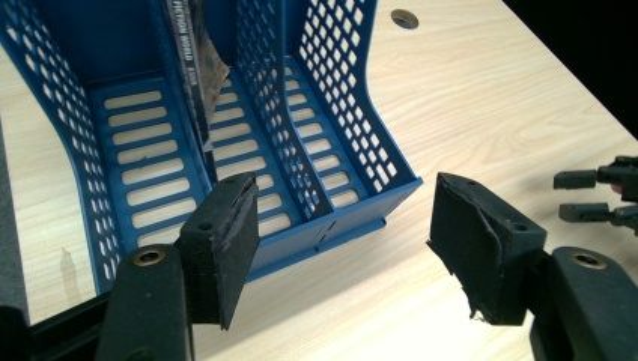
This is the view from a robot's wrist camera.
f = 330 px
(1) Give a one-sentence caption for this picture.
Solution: A robot gripper's black fingers are in front of a blue plastic file rack on a light wooden table.
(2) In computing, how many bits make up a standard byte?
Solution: A standard byte is made up of eight bits.
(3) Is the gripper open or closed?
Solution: The gripper is open.
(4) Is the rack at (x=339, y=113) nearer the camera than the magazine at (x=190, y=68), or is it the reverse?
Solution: the magazine
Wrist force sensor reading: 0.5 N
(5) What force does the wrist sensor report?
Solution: 0.5 N
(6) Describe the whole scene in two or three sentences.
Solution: A blue plastic rack with upright perforated dividers and a slotted base stands on a light wood-grain table, with a thin printed item upright in one of its sections. Two black gripper fingers reach in from the bottom of the view. At the right edge, another black device with two prongs is partly visible.
